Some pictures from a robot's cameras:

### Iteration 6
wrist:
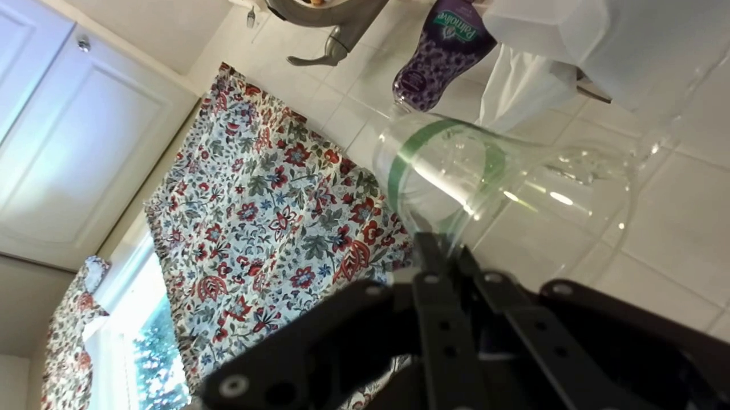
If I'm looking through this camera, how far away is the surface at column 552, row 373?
Around 8.0 centimetres

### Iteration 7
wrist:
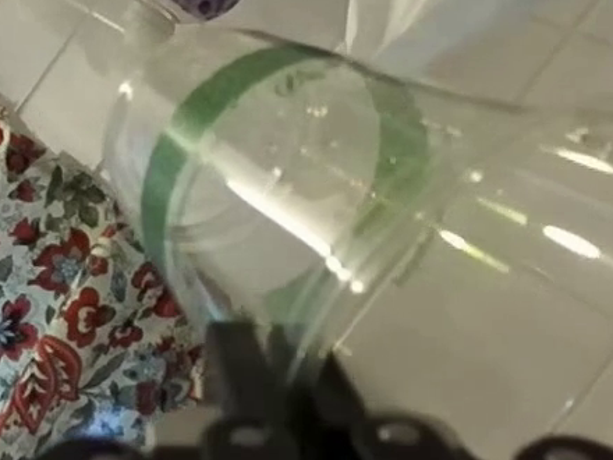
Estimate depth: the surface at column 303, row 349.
Around 15.2 centimetres
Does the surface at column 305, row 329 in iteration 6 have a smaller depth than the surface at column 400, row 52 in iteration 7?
Yes
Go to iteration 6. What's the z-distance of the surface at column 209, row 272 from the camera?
Around 78.9 centimetres

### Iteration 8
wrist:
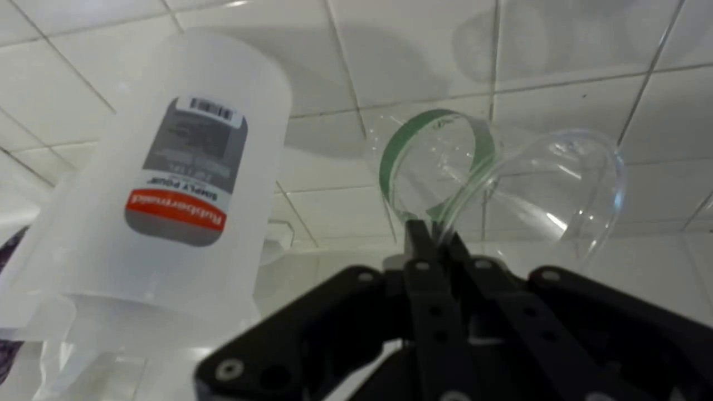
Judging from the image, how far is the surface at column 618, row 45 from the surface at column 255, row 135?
Around 26.2 centimetres
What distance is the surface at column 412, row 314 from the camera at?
Around 9.6 centimetres
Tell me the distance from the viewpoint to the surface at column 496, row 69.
Around 31.2 centimetres
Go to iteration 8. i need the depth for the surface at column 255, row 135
Around 27.8 centimetres
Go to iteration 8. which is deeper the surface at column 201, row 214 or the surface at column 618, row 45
The surface at column 618, row 45

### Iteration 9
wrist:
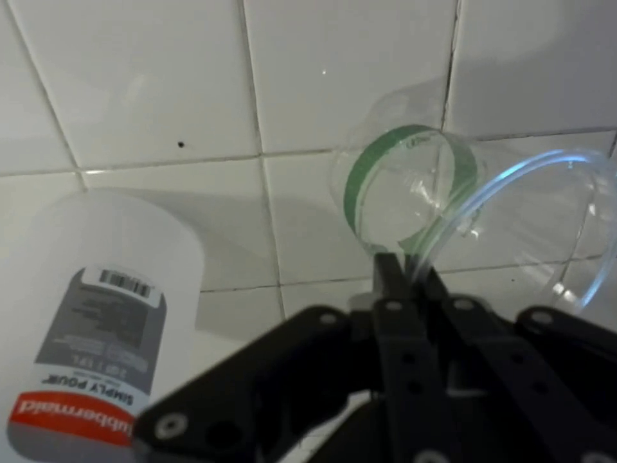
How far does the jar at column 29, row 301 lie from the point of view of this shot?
Around 22.3 centimetres
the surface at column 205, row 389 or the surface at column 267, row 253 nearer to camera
The surface at column 205, row 389

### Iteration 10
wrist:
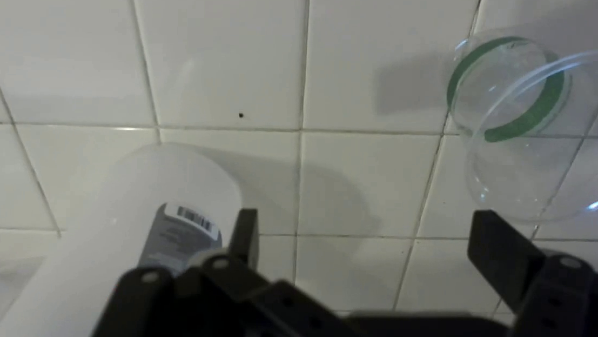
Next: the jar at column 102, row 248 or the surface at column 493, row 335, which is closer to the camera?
The surface at column 493, row 335
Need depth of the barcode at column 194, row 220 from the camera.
Around 25.5 centimetres

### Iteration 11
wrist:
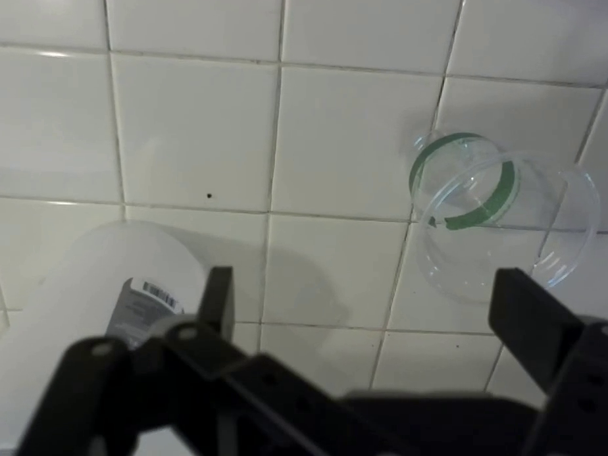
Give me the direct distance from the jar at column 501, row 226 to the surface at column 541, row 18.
Around 15.1 centimetres
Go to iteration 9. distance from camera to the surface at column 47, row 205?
Around 30.7 centimetres
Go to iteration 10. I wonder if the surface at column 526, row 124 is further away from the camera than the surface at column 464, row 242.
No
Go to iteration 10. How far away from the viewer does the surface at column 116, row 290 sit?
Around 10.1 centimetres
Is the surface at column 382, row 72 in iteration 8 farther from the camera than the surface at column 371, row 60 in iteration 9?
Yes
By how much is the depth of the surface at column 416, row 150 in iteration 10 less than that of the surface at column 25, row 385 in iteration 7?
17.5 centimetres
